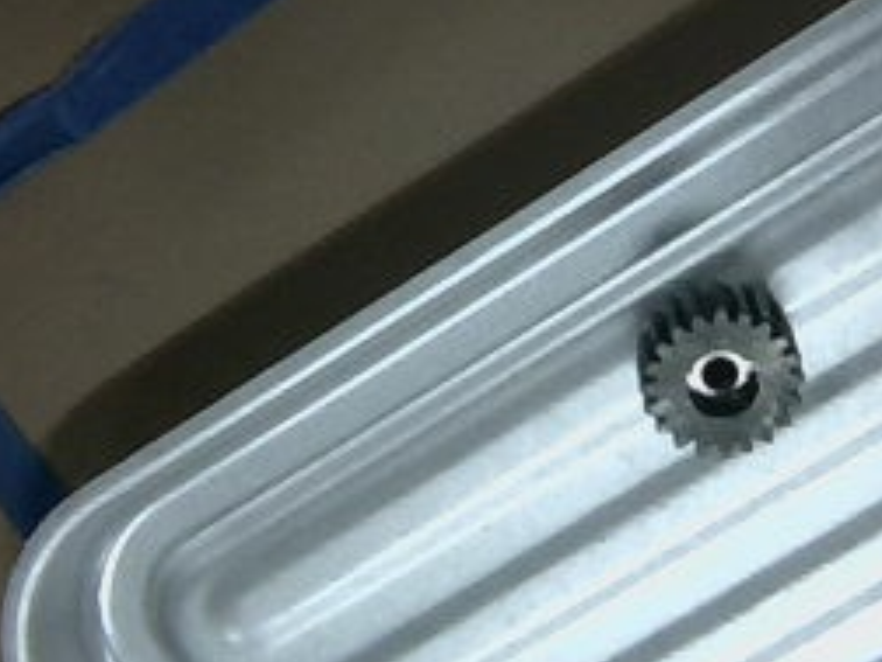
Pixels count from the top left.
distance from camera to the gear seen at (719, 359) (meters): 0.22
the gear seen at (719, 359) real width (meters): 0.02
